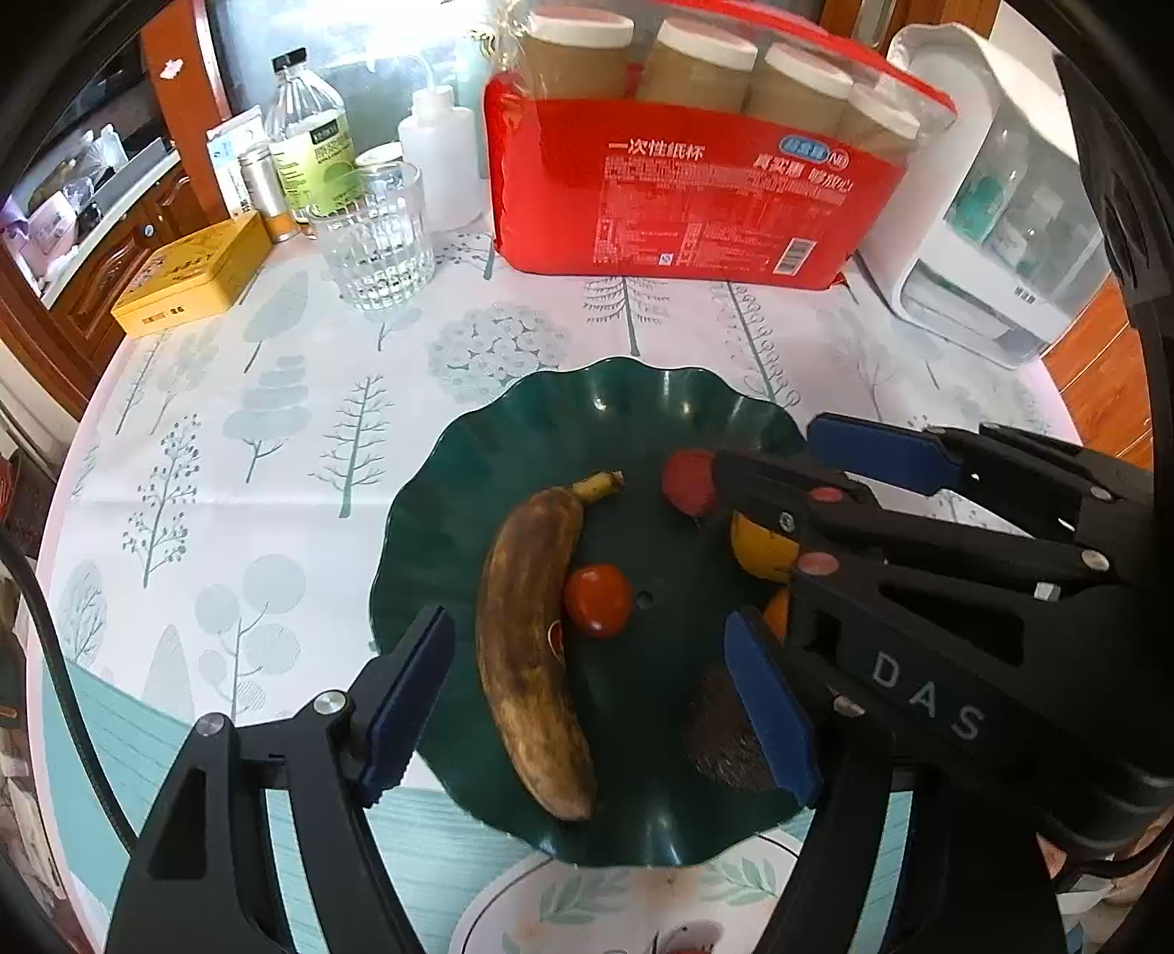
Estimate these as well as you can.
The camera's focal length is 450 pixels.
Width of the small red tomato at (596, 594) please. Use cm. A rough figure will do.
3
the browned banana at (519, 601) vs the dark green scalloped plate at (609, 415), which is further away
dark green scalloped plate
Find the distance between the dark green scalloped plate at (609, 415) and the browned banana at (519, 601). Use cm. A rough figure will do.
11
